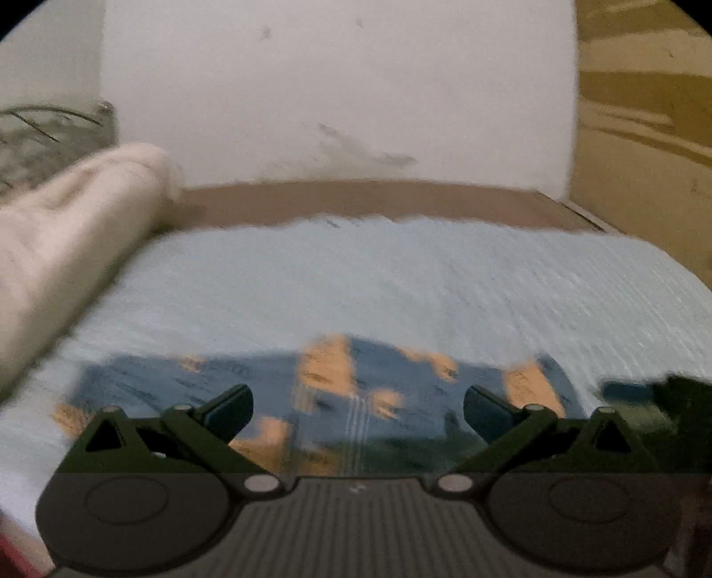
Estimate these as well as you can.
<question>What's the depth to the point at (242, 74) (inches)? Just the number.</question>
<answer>42.0</answer>
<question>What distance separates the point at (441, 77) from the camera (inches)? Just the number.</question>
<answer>42.0</answer>
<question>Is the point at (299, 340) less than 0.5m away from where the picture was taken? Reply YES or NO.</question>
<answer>YES</answer>
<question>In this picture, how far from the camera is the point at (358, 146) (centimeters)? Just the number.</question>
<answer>125.2</answer>
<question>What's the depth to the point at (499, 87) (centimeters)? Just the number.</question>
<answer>105.9</answer>
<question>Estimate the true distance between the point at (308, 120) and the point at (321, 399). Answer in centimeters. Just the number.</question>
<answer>129.3</answer>
